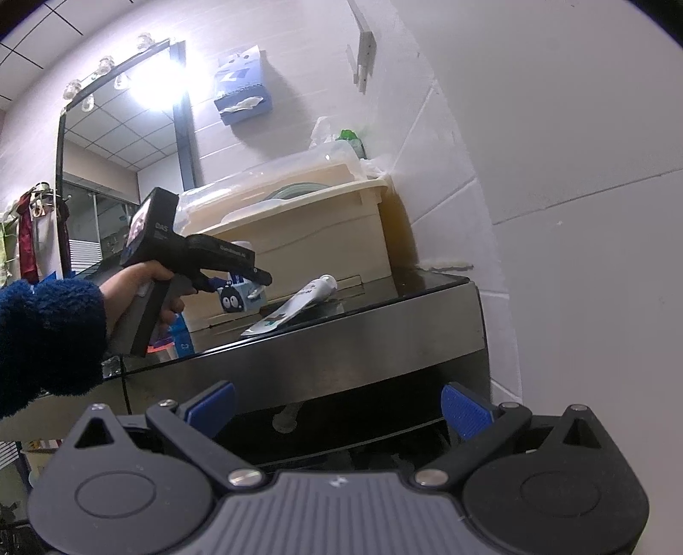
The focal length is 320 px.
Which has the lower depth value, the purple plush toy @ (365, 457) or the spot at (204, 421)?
I can't answer that: there isn't a purple plush toy in the photo.
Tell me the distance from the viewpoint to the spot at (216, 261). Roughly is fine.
Its depth is about 31 cm.
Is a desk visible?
yes
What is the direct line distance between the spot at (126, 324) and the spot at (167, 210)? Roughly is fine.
The distance is about 13 cm.
